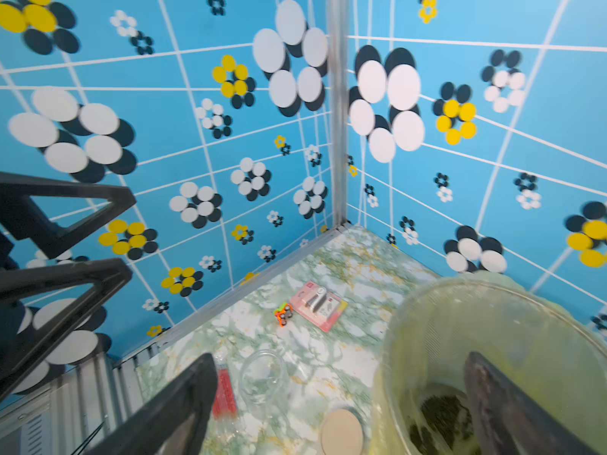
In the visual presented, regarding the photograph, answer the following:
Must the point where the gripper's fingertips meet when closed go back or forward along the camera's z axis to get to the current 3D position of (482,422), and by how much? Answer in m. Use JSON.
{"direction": "back", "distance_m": 0.019}

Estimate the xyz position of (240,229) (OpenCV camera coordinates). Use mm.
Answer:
(-168, 3, 736)

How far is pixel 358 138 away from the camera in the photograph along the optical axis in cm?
75.2

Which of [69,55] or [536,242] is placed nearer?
[69,55]

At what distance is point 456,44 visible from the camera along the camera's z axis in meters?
0.456

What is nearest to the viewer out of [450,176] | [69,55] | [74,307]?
[74,307]

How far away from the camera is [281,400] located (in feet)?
1.708

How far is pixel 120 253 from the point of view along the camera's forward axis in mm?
582

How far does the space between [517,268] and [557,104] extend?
1.054 ft

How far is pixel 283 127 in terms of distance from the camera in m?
0.677

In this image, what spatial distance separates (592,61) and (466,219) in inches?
13.08

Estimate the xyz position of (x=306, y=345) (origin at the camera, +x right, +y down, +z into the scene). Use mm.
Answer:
(12, 256, 597)

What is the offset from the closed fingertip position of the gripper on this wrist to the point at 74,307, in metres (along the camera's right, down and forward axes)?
(-0.137, -0.008, 0.062)

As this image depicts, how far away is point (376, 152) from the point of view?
0.715 metres

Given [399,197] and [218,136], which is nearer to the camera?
[218,136]

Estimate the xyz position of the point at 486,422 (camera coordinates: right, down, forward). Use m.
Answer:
(0.058, 0.058, 0.075)

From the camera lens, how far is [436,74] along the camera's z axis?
1.671 ft

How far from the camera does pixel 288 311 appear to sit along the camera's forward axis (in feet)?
2.171

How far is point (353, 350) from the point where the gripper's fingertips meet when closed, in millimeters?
537

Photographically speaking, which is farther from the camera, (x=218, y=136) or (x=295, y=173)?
(x=295, y=173)

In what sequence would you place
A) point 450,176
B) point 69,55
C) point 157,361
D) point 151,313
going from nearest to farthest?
point 69,55 < point 450,176 < point 157,361 < point 151,313

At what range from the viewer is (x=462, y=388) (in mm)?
462

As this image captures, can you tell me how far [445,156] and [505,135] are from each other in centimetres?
12.5

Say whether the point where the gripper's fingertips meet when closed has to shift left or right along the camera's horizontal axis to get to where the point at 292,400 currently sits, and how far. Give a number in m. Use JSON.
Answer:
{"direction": "left", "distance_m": 0.029}

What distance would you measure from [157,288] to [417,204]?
69.5 centimetres

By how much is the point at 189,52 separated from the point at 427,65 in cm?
48.2

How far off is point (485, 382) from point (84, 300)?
0.643 feet
